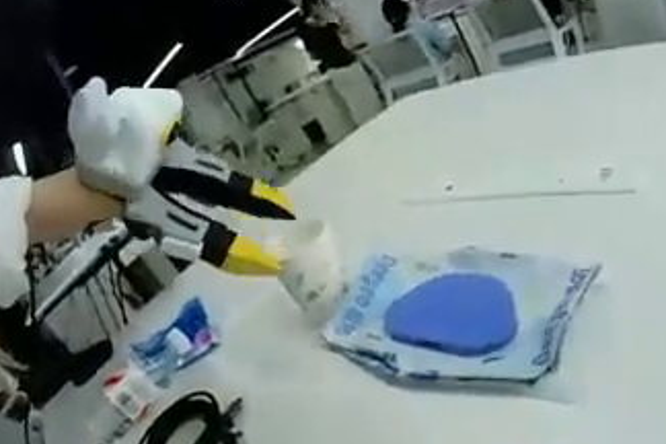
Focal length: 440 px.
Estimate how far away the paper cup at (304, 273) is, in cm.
39.2
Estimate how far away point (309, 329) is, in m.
0.422
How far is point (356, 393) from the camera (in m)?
0.316
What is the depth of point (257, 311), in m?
0.510
